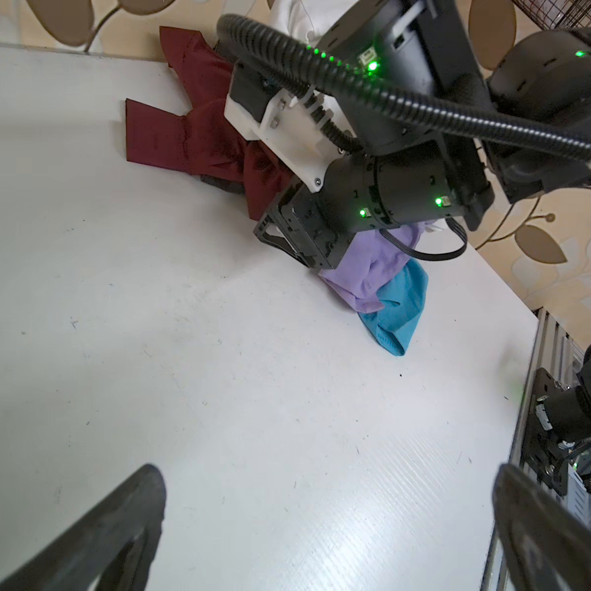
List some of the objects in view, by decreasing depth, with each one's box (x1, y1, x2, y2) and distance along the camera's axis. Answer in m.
1. blue cloth: [359, 259, 428, 356]; 0.459 m
2. purple cloth: [319, 223, 426, 314]; 0.404 m
3. dark red cloth: [126, 27, 293, 220]; 0.397 m

